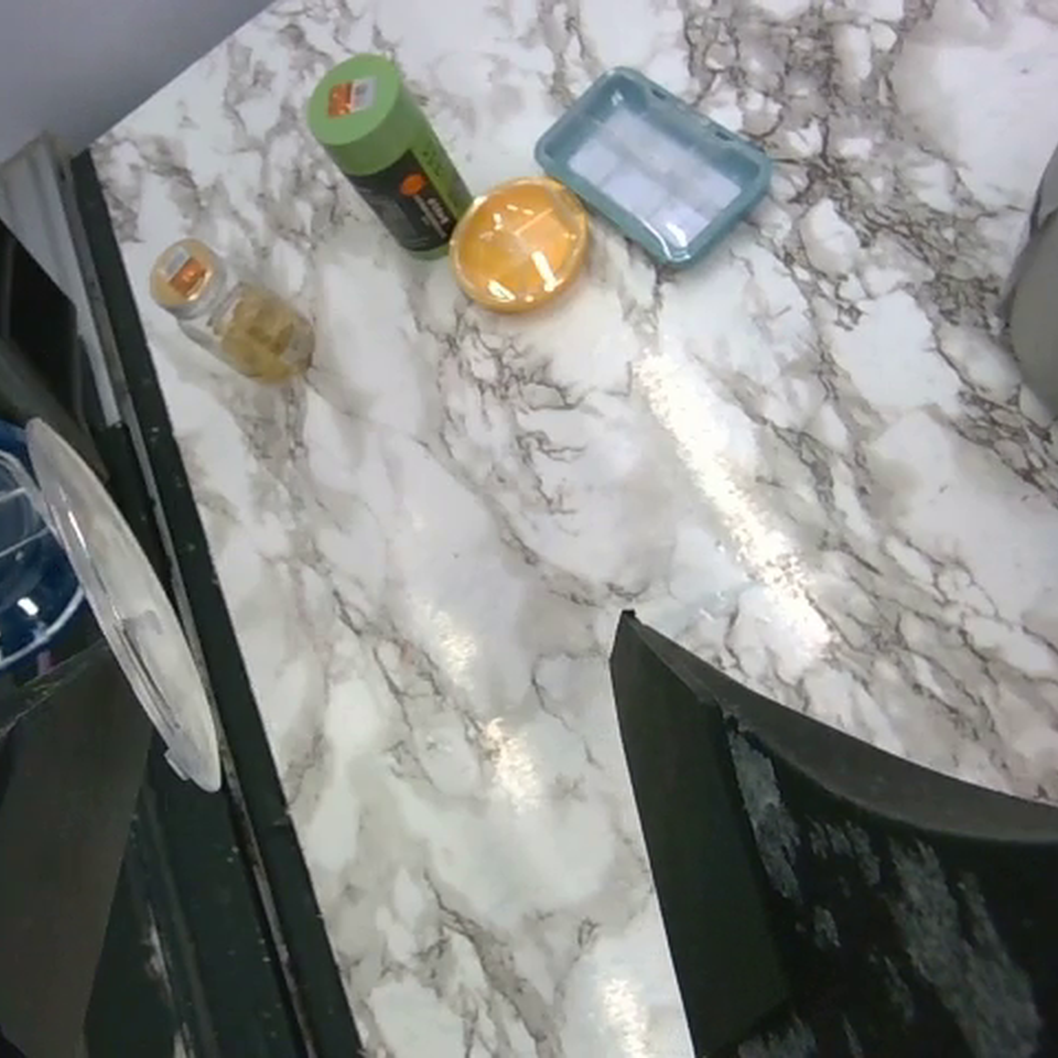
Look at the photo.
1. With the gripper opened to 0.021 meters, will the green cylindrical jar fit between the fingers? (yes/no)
No
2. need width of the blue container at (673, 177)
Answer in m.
0.066
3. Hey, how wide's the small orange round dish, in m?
0.073
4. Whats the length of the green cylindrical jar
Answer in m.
0.105
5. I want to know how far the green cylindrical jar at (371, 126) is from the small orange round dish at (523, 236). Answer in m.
0.104
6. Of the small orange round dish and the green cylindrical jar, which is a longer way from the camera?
small orange round dish
